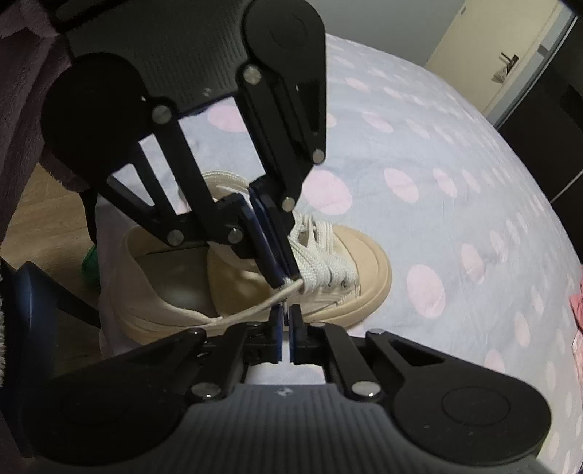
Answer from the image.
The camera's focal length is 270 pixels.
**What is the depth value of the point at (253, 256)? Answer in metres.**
The camera is 0.137 meters from the point at (253, 256).

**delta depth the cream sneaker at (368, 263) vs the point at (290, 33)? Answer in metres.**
Looks like 0.143 meters.

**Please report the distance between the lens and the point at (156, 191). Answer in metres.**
0.094 meters or so.

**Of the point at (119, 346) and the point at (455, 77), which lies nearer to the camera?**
The point at (119, 346), it seems.

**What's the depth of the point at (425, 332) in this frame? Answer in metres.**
Estimated at 0.282 meters.

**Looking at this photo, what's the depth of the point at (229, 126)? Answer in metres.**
Close to 0.361 meters.

